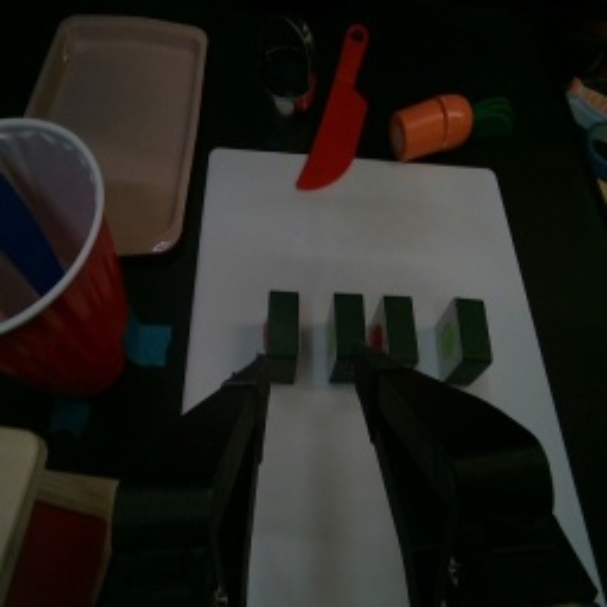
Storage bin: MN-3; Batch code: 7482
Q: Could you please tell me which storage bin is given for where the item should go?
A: The storage bin given is MN-3.
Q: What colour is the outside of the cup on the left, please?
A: Red
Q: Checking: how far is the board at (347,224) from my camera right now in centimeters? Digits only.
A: 29.4
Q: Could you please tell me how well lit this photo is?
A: The photo is quite dark and dimly lit.
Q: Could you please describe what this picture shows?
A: A black two-fingered gripper reaches over a white board holding four small green blocks, with a toy knife, a toy carrot, a tray and a cup around it on a dark surface.
